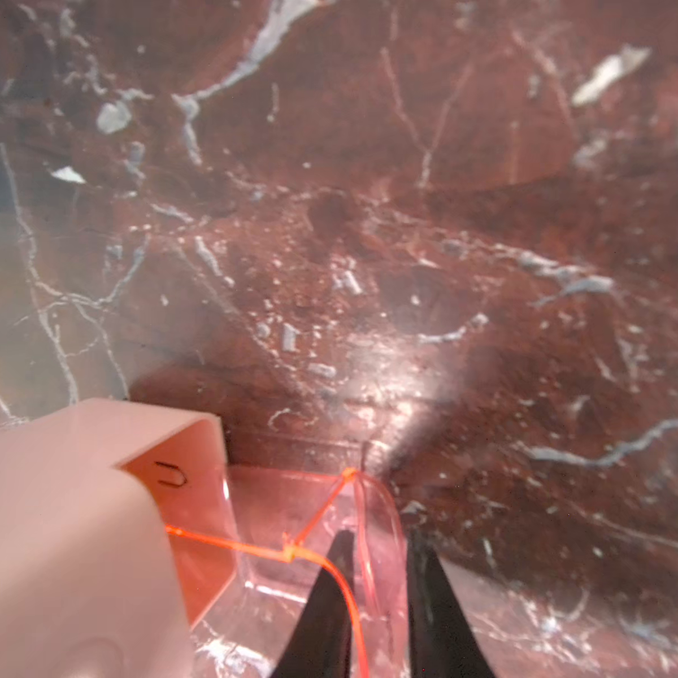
Please report the left/right offset of the matte pink pencil sharpener at (20, 529) from the gripper. In inches, please. Return JSON. Positive means right. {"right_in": -2.7}
